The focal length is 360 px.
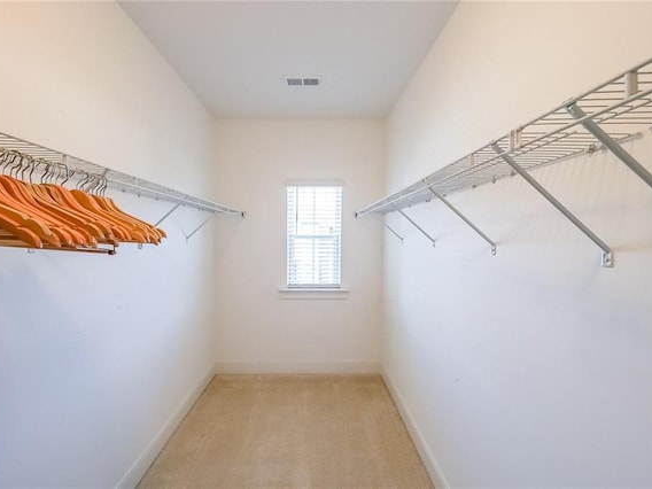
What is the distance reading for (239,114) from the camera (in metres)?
3.61

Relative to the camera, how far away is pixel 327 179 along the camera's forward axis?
3809 mm

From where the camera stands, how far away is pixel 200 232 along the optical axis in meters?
3.31

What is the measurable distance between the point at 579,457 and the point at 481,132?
4.25ft

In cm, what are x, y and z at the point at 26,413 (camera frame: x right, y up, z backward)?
(-112, -63, -130)

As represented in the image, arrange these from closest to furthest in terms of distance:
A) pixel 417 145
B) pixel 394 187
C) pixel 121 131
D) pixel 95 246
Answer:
pixel 95 246 → pixel 121 131 → pixel 417 145 → pixel 394 187

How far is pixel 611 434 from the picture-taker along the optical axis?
3.12 feet

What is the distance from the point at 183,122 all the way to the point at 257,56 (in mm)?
858

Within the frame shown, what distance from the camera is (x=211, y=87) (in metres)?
2.96

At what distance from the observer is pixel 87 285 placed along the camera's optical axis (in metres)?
1.65

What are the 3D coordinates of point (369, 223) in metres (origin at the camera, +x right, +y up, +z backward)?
(0.46, 0.23, -3.86)

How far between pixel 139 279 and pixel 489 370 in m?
1.96

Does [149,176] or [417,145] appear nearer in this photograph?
[149,176]

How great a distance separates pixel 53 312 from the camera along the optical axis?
56.3 inches

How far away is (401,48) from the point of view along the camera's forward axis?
2375mm

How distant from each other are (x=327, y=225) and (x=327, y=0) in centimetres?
226

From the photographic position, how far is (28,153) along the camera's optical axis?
127 centimetres

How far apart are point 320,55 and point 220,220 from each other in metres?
2.03

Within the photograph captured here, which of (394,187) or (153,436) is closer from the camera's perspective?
(153,436)

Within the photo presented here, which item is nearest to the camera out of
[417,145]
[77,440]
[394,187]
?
[77,440]

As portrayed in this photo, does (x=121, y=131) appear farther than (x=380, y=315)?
No

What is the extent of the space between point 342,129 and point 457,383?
109 inches

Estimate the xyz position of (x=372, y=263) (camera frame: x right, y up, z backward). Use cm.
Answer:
(50, -20, -388)
